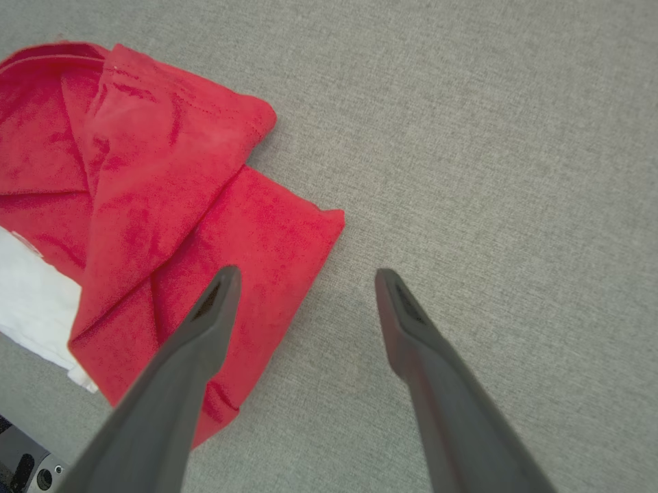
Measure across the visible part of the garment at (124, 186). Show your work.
True size ≈ 20.6 cm
Edges: (3, 61), (277, 343)
Size in the image = √((277 − 3)² + (343 − 61)²) = 393 px
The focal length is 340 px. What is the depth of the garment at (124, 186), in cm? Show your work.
Distance from the camera = focal length × true size ÷ size in the image = 340 × 20.6 ÷ 393 = 17.8 cm
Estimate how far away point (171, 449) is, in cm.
6.1
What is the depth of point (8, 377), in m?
0.23
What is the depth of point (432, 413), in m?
0.07
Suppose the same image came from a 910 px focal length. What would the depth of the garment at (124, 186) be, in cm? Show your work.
Distance from the camera = focal length × true size ÷ size in the image = 910 × 20.6 ÷ 393 = 47.7 cm
